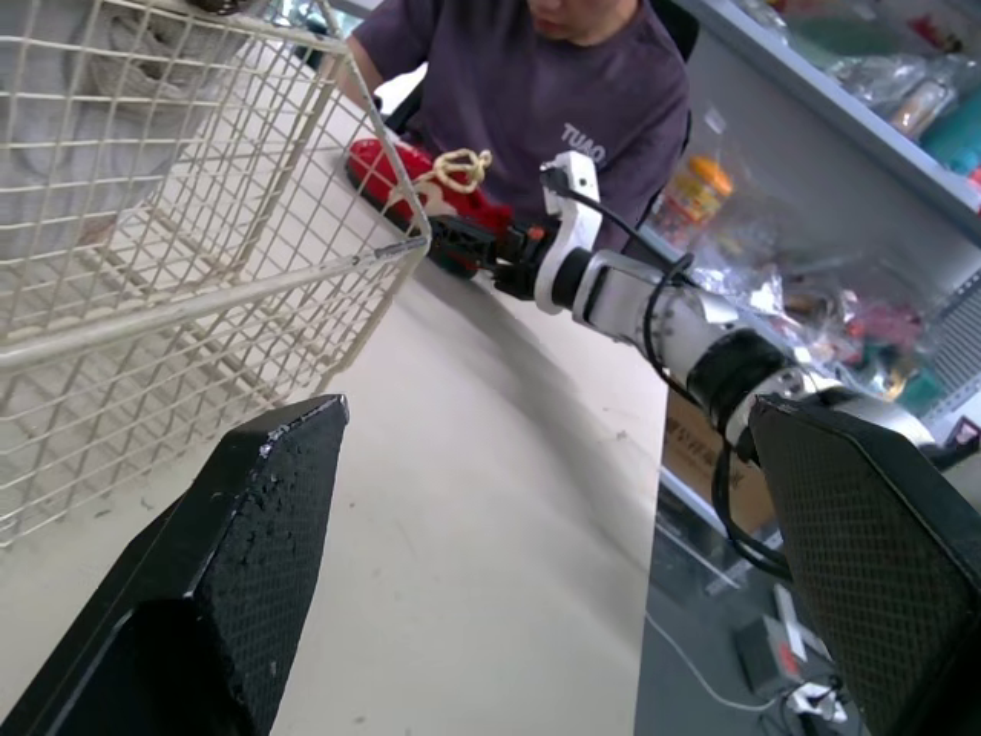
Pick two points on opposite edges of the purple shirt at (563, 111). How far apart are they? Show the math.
Real size ≈ 39.4 cm
Opposite edges: (420, 111), (687, 111)
Apparent size = 687 − 420 = 267 px
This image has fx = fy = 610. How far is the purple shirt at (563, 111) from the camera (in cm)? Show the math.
Depth = focal length × real size / apparent size = 610 × 39.4 / 267 = 90.0 cm
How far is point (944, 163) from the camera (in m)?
1.32
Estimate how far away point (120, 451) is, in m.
0.19
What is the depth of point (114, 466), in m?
0.19
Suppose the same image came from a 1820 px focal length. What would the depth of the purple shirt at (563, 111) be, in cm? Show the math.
Depth = focal length × real size / apparent size = 1820 × 39.4 / 267 = 268.6 cm
